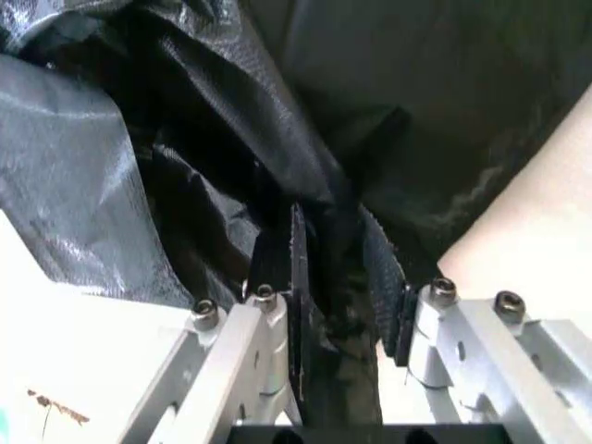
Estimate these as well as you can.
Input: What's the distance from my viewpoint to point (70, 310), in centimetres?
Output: 38.5 centimetres
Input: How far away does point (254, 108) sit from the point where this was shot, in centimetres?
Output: 12.6 centimetres
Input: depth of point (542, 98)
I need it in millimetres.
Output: 164 millimetres
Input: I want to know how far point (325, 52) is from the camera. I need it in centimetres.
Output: 15.5 centimetres
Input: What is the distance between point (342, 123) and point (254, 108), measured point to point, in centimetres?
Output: 4.5 centimetres
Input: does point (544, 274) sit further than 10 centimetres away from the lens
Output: Yes
